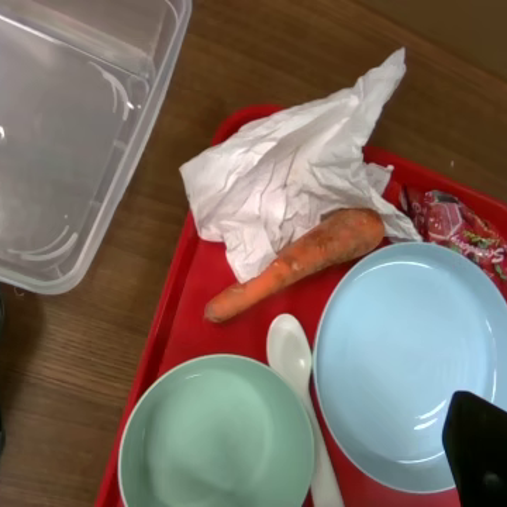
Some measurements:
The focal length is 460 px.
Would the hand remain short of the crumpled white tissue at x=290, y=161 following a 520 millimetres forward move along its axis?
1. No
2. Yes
1
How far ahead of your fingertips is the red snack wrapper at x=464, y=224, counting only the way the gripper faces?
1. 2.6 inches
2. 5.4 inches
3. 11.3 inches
3
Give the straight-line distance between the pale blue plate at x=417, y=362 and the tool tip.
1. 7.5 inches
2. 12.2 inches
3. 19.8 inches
2
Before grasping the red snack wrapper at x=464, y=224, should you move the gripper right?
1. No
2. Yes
2
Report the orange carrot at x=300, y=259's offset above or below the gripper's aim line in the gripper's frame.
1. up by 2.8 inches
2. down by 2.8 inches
2
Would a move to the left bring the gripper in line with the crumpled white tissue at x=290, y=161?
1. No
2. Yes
1
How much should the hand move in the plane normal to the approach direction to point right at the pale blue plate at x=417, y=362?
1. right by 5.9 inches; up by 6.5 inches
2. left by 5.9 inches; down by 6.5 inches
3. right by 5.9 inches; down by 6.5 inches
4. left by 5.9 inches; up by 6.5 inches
3
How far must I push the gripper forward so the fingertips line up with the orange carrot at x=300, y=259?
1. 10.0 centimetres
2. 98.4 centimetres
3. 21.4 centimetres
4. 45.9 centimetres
3
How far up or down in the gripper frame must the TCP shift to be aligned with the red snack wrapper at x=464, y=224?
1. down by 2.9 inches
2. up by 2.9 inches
1
